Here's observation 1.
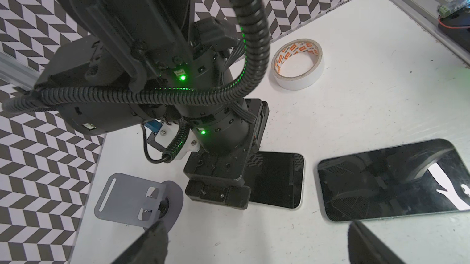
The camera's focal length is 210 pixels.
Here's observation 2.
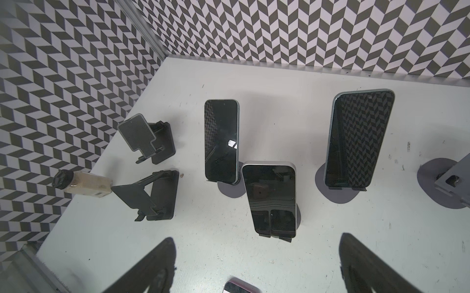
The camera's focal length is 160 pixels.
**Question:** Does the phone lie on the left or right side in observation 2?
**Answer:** Right

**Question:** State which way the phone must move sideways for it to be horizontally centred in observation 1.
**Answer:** Left

